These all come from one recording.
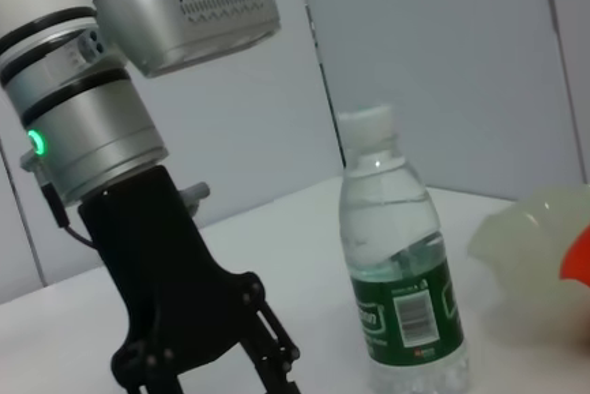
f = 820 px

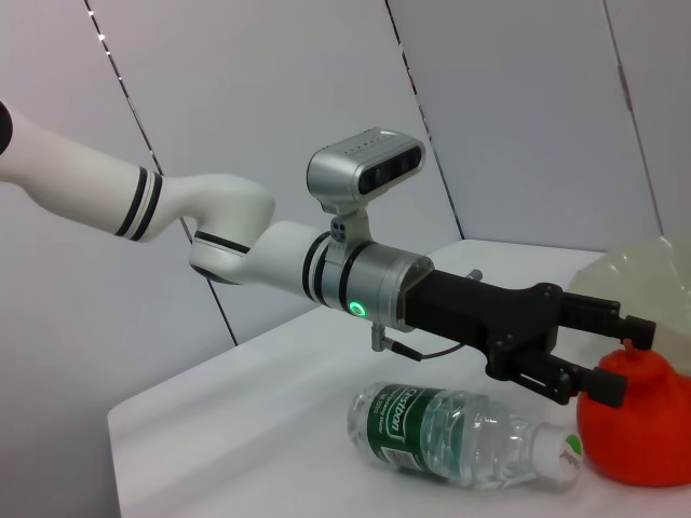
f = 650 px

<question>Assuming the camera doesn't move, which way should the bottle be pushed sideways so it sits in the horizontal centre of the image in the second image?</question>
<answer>left</answer>
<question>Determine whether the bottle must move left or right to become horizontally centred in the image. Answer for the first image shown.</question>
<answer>left</answer>
